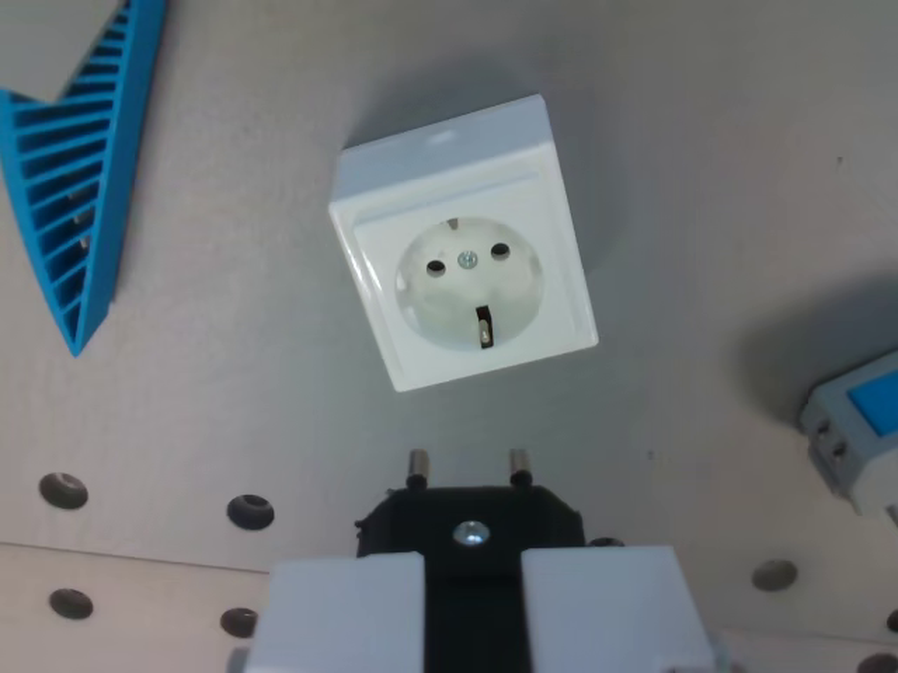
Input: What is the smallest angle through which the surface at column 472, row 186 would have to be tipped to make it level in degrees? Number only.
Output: 22
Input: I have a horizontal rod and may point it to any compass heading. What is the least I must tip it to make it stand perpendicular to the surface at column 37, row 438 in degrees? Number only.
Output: 90
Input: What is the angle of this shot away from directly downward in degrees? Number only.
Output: 29
